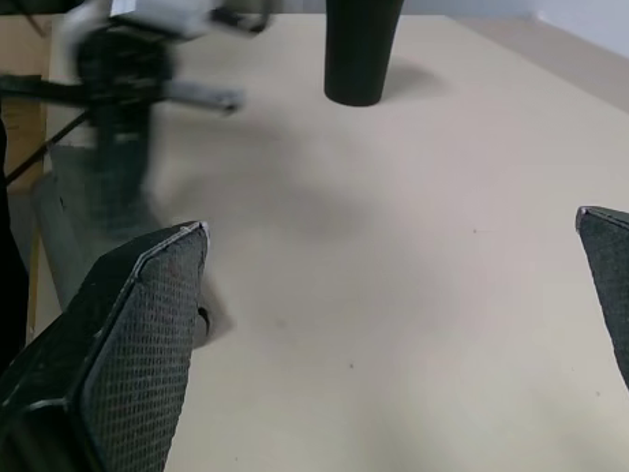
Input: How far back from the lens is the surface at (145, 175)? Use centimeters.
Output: ~30.1 cm.
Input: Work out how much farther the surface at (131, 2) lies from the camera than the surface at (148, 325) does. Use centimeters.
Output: ~16.1 cm.
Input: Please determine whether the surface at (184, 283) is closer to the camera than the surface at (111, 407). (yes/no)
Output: No.
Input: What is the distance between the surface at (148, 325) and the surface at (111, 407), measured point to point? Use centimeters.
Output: ~1.3 cm.
